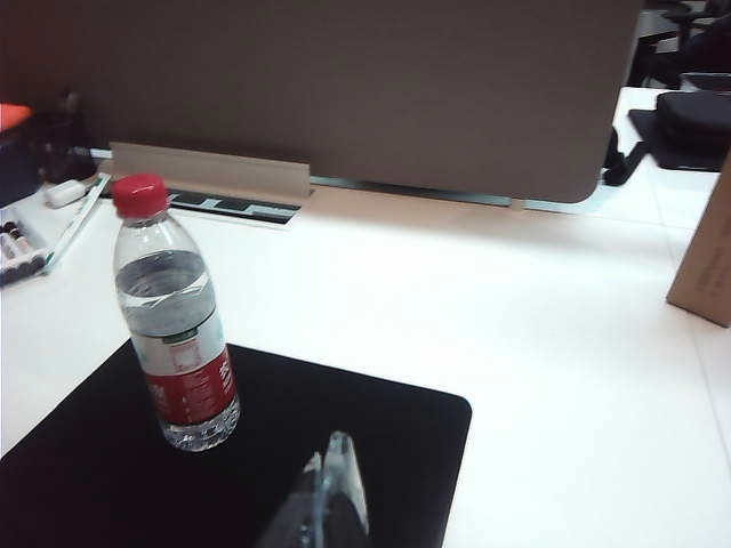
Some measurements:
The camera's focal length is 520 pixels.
quick q: the cardboard box located at x=704, y=262 under 20 cm from the cam?

No

I'd like to know the distance between the plastic bottle located at x=174, y=314 and the cardboard box located at x=704, y=262.

52.0 cm

does the surface at x=572, y=35 exceed 100 cm in distance from the camera

No

Compared with the surface at x=586, y=240, is the plastic bottle located at x=174, y=314 farther from the camera?

No

Please report the distance between the lens and the surface at x=334, y=528.

7.8 cm

The surface at x=713, y=295 or the surface at x=107, y=224, which one's closer?

The surface at x=713, y=295

In this picture, how far from the camera is the surface at x=75, y=248?

71.0 cm

Estimate the distance that separates the surface at x=75, y=248 and the surface at x=572, y=35.

69.3 cm

